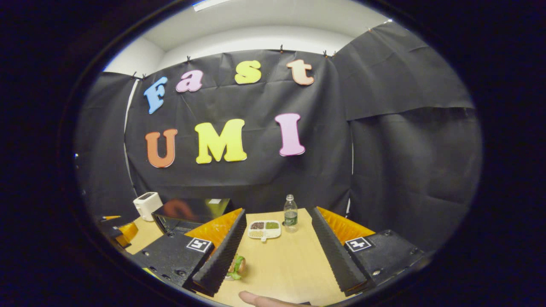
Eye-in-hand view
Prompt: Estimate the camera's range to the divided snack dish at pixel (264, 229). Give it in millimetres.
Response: Looks like 593 mm.

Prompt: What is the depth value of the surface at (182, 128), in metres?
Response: Its depth is about 0.792 m.

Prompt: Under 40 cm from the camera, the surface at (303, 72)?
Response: No.

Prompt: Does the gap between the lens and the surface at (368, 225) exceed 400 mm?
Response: Yes.

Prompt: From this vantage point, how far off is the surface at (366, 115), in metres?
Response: Its depth is about 0.694 m.

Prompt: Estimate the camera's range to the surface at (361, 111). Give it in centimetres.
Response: Maybe 73.4 cm.

